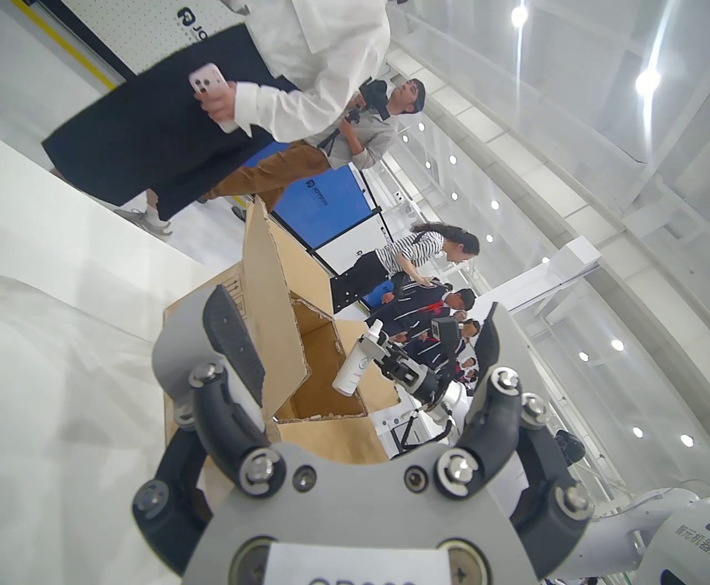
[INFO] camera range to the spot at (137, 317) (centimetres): 36.9
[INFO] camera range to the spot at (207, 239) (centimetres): 178.8
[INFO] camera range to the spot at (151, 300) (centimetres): 40.4
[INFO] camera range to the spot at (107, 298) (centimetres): 34.2
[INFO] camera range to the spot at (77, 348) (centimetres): 28.2
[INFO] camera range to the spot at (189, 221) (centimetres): 169.5
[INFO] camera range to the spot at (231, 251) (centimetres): 200.4
